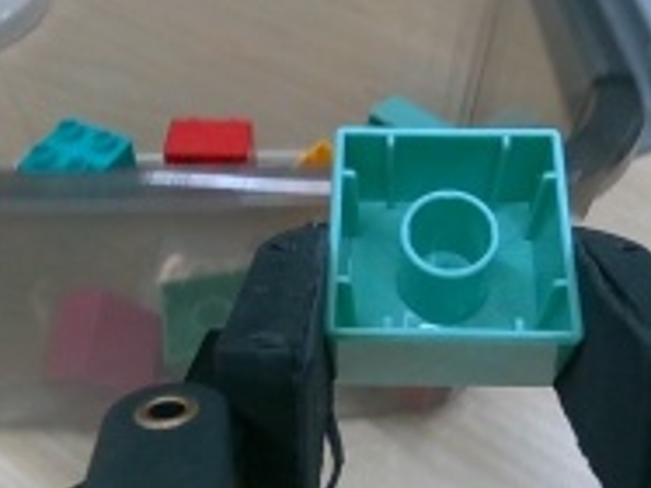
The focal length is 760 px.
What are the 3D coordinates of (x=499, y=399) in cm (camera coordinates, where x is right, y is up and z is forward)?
(6.1, -5.4, 25.9)

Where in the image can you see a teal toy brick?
(447, 238)

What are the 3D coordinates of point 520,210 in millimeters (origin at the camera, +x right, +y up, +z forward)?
(26, 4, 100)

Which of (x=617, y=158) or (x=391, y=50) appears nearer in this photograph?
(x=617, y=158)

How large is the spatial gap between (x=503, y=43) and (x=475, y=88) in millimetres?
33

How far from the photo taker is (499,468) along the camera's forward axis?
0.243 m

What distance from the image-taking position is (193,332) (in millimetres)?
202

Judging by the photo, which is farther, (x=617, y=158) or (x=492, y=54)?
(x=492, y=54)

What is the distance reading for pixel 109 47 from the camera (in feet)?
0.988

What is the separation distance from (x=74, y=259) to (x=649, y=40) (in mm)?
146

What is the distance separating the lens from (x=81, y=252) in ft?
0.560

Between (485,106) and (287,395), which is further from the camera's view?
(485,106)

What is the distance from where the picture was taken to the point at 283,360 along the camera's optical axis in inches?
2.69

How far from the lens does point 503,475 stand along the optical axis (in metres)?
0.241

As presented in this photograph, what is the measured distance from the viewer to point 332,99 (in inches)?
12.37

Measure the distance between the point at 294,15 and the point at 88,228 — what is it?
16.9cm

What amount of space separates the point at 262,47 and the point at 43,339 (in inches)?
5.82

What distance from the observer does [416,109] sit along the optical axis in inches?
11.99
